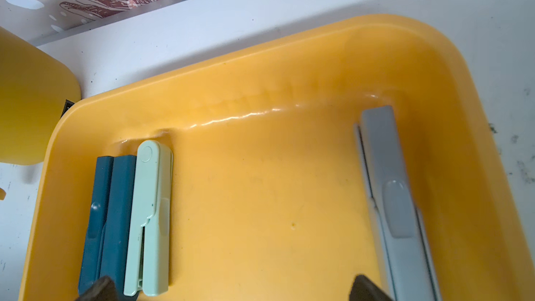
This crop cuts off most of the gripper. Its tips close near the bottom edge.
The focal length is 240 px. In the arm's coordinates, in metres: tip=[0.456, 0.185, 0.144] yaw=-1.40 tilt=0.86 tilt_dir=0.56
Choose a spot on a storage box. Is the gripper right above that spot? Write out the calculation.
Storage box: at (301, 59)
Spot straight below the gripper: (295, 260)
Gap right in the picture ≈ 0.026 m
Gap up in the picture ≈ 0.137 m
Picture right, in the arm's axes = (cos(yaw), sin(yaw)) = (cos(-1.40), sin(-1.40)) = (0.170, -0.985)
Picture up, in the arm's axes = (-sin(yaw), cos(yaw)) = (0.985, 0.170)
Move = gap right * picture right + gap up * picture up = 0.026 * (0.170, -0.985) + 0.137 * (0.985, 0.170) = (0.139, -0.002) m
New position = tip + move = (0.456, 0.185) + (0.139, -0.002) = (0.595, 0.183) m
Length of the move = sqrt(0.139^2 + (-0.002)^2) = 0.139 m
Lined up (within 0.02 m)? 0.139 >= 0.02, so no
